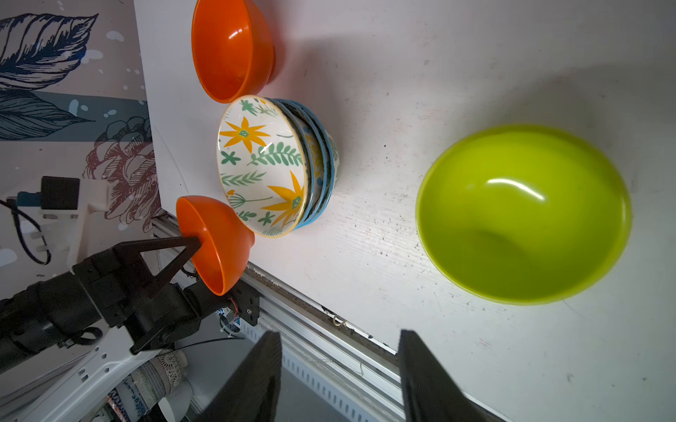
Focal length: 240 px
Would the gripper still be short of the lime green bowl located at (524, 208) after advancing 0.18 meters in the direction it points? True or false? Answer: false
Is the yellow-floral bowl located at (261, 155) left or right of the robot hand? Answer: left
Current distance from fingertips to the glossy orange bowl located at (233, 50)? Answer: 0.337 meters
